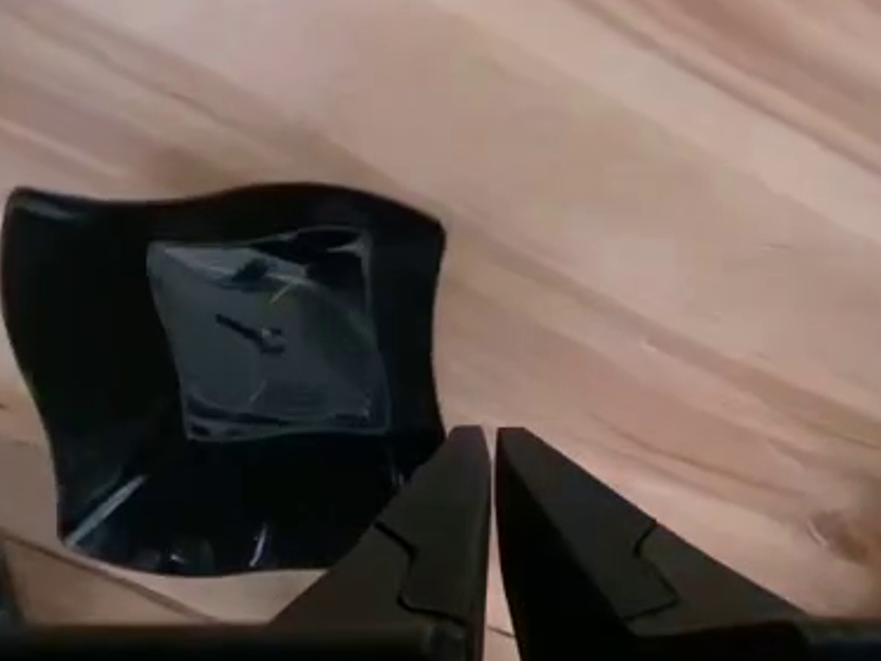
Moving straight along its axis, the tool tip reaches the level of the wavy-rimmed plate seen at [223, 381] after 7.0 cm.
The side offset from the fingertips to the wavy-rimmed plate seen at [223, 381] works out to 5.8 cm to the left.
